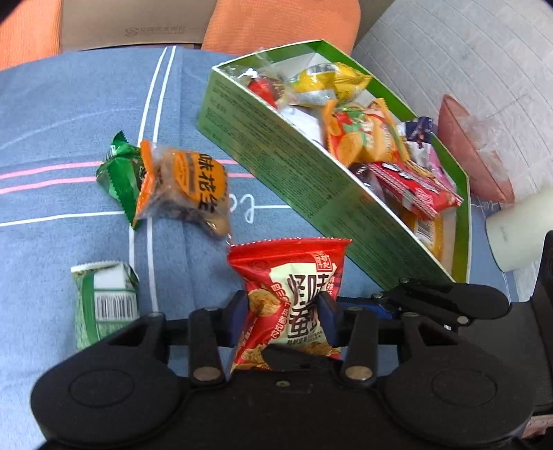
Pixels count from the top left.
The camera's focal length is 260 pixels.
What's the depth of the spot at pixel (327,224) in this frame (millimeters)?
205 mm.
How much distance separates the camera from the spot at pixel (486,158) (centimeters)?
I'd say 34.5 cm.
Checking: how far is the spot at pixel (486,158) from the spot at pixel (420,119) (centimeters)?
Around 24.5 cm.
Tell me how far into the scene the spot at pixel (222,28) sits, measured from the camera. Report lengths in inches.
The spot at pixel (222,28) sits about 15.0 in away.
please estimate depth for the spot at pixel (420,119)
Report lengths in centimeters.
About 23.8 cm from the camera.
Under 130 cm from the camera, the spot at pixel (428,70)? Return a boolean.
True
